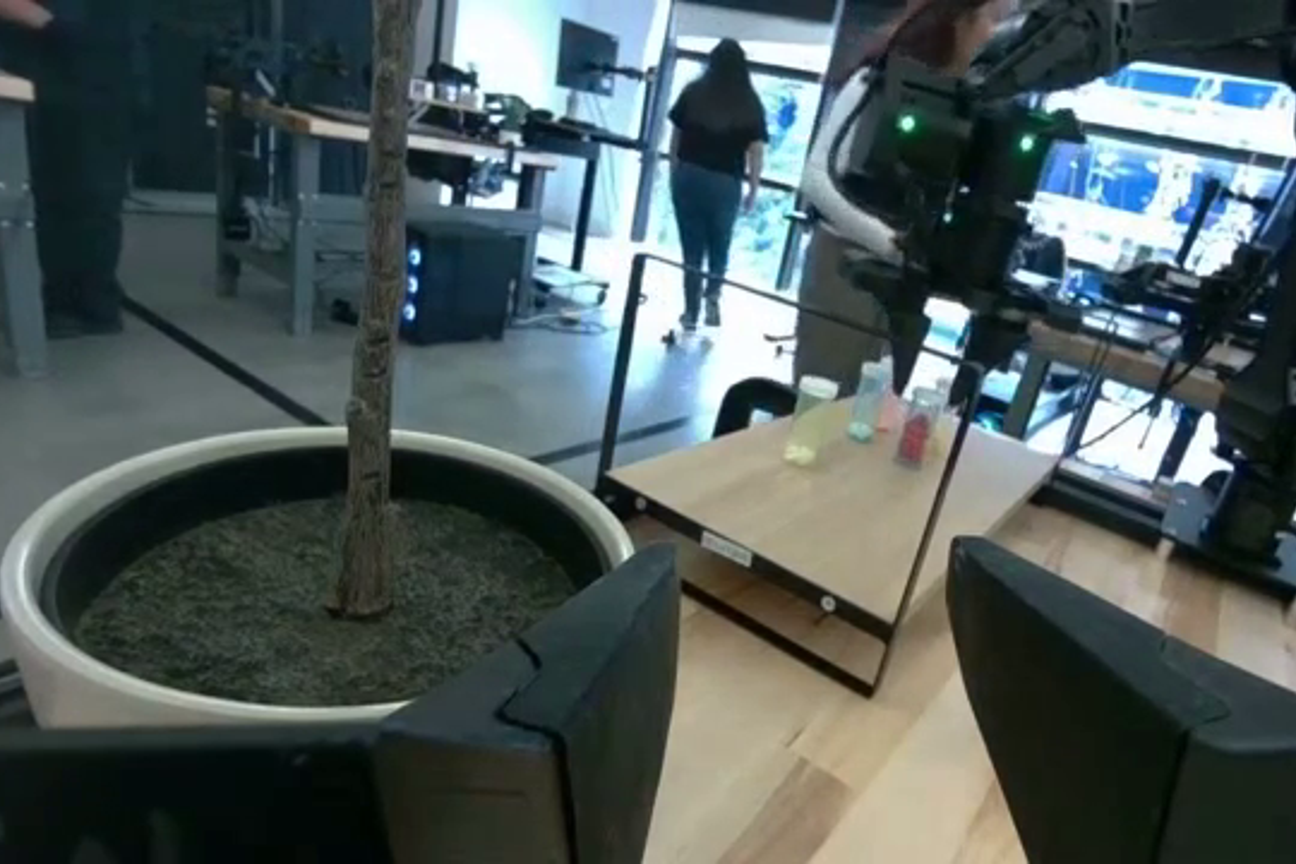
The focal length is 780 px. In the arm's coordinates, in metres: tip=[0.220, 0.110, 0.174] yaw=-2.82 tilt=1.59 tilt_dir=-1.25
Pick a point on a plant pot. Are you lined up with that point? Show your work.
Plant pot: at (202, 481)
Spot straight below the gripper: below the image
Error right in the image ≈ -0.138 m
Error up in the image ≈ 0.083 m
Image right, in the arm's axes = (cos(yaw), sin(yaw)) = (cos(-2.82), sin(-2.82)) = (-0.949, -0.316)
Image up, in the arm's axes = (-sin(yaw), cos(yaw)) = (0.316, -0.949)
Move = error right × image right + error up × image up = -0.138 × (-0.949, -0.316) + 0.083 × (0.316, -0.949) = (0.157, -0.035) m
New position = tip + move = (0.220, 0.110) + (0.157, -0.035) = (0.377, 0.075) m
Length of the move = √(0.157² + (-0.035)²) = 0.161 m
Lined up (within 0.02 m)? 0.161 ≥ 0.02, so no
